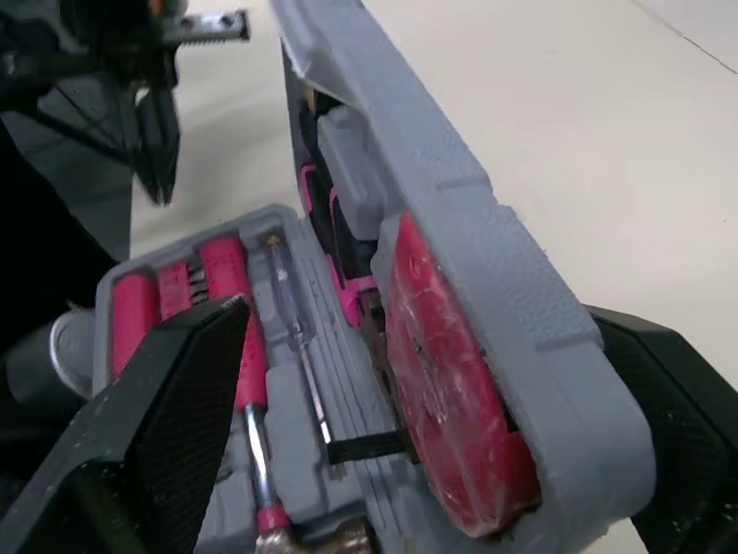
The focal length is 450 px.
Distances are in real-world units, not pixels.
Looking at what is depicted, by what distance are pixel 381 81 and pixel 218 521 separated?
16.8cm

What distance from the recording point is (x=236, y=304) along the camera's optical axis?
9.4cm

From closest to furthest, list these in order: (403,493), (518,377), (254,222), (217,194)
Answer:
1. (518,377)
2. (403,493)
3. (254,222)
4. (217,194)

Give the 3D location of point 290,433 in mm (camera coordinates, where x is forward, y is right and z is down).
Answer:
(191, -33, 65)

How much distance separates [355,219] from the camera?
5.47 inches

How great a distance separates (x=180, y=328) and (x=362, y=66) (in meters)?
0.07

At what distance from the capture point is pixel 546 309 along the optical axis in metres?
0.07

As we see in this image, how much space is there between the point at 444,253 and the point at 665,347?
0.04 meters

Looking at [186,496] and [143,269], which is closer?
[186,496]

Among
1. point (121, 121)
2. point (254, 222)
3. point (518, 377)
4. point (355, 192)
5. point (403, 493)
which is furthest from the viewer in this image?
point (254, 222)

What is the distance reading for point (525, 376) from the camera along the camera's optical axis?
0.06 metres

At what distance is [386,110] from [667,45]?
0.30m

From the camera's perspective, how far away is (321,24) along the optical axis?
11.5 cm

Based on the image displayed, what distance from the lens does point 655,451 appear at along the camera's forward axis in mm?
63

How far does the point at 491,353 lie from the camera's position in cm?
6.2

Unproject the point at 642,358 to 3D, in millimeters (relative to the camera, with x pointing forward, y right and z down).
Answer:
(66, 40, 12)

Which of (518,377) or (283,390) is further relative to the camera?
(283,390)

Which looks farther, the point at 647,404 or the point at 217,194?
the point at 217,194

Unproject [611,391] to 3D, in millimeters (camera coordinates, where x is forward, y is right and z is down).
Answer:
(61, 33, 15)

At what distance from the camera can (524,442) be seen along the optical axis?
6.2 centimetres

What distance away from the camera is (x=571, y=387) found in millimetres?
60
